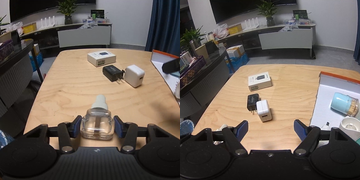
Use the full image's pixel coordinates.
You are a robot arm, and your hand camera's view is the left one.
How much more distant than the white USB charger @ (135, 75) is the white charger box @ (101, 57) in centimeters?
8.6cm.

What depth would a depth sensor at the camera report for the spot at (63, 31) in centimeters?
99.8cm.

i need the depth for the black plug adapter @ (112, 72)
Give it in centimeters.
24.0cm.

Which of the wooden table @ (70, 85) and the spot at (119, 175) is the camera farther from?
The wooden table @ (70, 85).

